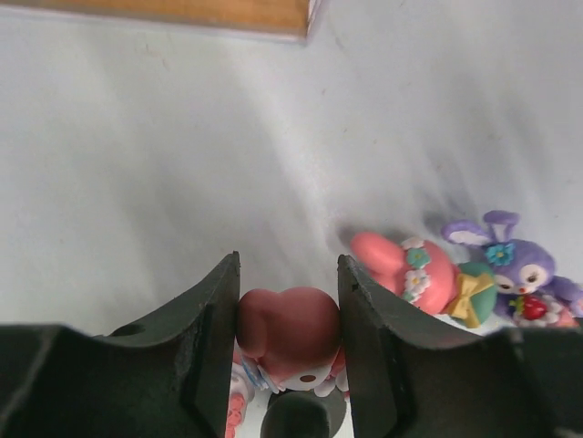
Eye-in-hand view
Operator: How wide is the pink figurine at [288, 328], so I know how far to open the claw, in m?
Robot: 0.04 meters
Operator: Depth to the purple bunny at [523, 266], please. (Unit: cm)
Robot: 19 centimeters
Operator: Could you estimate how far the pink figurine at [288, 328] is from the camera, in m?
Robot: 0.12 meters
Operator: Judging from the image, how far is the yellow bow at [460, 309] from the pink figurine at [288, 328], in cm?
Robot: 11 centimeters
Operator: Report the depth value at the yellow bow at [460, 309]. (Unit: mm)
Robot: 183 millimeters
